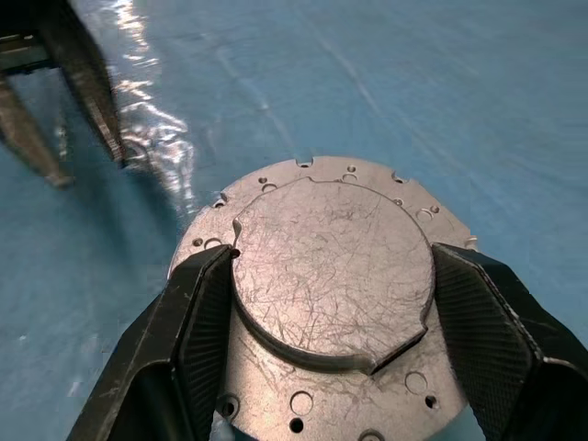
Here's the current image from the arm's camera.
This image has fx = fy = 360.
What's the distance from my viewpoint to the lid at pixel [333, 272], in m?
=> 0.094
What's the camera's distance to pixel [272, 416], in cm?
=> 7.7
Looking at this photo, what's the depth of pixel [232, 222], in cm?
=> 10.8
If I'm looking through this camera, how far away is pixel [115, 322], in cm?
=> 12.6
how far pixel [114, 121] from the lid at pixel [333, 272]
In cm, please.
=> 8.6
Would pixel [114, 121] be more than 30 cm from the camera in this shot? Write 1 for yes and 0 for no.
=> 0
